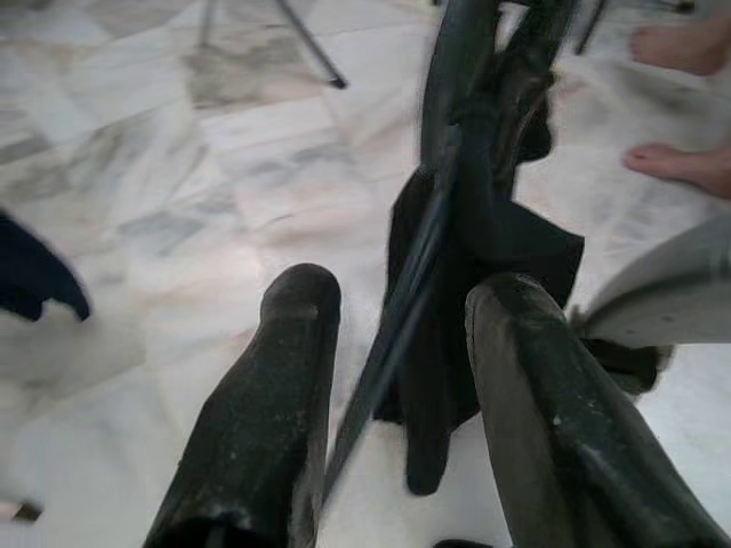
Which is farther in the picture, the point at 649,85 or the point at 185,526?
the point at 649,85

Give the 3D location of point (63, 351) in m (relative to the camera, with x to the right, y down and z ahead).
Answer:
(-0.589, 0.144, 0.878)

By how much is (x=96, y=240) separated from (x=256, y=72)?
21.90 inches

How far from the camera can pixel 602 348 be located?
0.441 m

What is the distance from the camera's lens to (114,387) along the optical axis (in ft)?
2.774

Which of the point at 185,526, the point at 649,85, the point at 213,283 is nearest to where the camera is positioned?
the point at 185,526

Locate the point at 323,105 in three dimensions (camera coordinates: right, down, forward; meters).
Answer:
(-0.105, -0.406, 1.085)

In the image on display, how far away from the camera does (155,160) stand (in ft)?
3.412

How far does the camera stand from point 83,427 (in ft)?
2.709

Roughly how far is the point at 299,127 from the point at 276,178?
5.93 inches

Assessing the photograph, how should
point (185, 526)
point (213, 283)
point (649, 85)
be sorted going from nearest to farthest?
point (185, 526), point (213, 283), point (649, 85)

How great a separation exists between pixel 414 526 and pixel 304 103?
36.09 inches

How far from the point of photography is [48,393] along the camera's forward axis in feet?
2.800

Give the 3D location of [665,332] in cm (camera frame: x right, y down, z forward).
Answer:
(24.5, 4.6, 37.6)

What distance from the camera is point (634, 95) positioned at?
3.453 ft

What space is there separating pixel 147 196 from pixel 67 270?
277 millimetres

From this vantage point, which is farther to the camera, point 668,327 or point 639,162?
point 639,162

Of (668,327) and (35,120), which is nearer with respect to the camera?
(668,327)

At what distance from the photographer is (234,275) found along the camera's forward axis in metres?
0.910

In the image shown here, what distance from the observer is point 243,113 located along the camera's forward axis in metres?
1.085

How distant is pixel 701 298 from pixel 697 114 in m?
0.947

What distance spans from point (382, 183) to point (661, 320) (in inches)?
27.41

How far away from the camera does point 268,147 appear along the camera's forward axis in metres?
1.037
